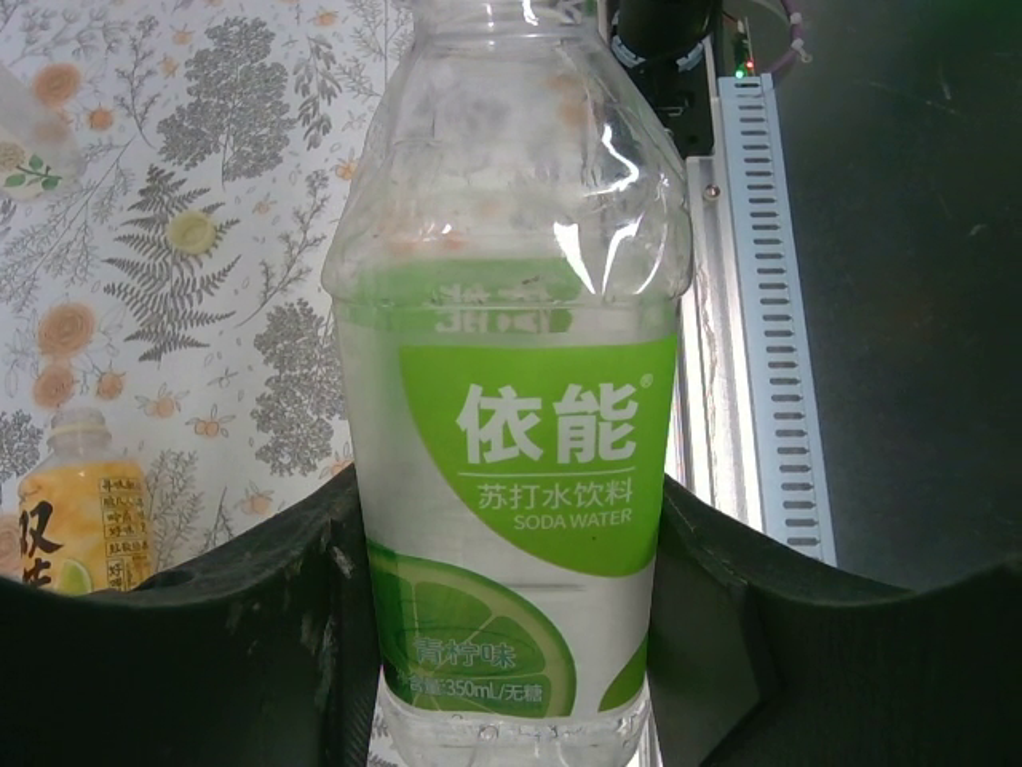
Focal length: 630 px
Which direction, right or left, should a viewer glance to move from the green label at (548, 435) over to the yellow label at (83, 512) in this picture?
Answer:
Left
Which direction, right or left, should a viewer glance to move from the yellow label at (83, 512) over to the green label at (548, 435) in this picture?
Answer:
Right
